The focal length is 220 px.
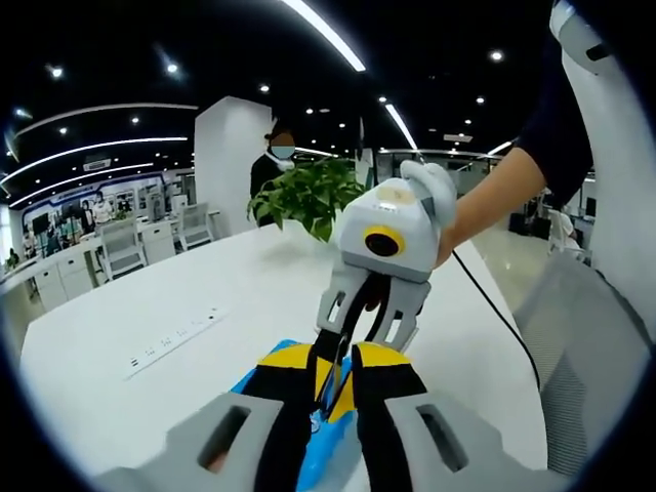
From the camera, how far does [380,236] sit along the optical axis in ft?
0.432

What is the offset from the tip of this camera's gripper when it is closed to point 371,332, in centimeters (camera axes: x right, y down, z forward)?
(2.6, 0.7, 3.9)

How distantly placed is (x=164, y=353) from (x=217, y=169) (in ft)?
10.760

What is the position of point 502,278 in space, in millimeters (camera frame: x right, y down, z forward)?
(2308, 425, 2245)

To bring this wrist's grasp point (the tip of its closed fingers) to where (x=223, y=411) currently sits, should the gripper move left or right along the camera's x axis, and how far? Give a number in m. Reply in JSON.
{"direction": "left", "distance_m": 0.037}

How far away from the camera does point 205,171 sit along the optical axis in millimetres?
2972

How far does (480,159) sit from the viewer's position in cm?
471.3

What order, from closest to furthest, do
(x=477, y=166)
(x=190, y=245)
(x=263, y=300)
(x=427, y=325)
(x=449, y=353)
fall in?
(x=449, y=353) < (x=427, y=325) < (x=263, y=300) < (x=190, y=245) < (x=477, y=166)

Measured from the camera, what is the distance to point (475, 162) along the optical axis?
15.756ft

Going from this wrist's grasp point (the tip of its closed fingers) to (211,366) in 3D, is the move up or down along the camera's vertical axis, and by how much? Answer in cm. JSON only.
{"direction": "down", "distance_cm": 12.4}

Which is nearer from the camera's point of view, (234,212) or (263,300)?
(263,300)

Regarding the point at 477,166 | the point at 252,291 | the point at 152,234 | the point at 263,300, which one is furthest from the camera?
the point at 477,166

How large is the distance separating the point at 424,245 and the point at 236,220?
324.6 centimetres

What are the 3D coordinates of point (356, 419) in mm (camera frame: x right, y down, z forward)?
(27, 195, 186)

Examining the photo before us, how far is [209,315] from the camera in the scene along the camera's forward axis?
0.388 metres

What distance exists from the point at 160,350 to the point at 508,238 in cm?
573.6

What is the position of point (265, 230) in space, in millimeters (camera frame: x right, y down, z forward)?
(-383, -97, 1204)

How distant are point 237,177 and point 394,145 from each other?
14.316 feet

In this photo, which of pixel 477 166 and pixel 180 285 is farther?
pixel 477 166

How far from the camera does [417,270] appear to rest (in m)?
0.146

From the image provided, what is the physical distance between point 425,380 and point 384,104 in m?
4.465

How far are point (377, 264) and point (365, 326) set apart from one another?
239 mm

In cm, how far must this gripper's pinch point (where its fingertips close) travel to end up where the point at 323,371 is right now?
3.9

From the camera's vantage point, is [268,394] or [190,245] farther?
[190,245]

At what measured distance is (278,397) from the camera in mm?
61

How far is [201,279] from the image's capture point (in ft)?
1.848

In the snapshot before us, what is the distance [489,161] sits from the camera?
460.3 centimetres
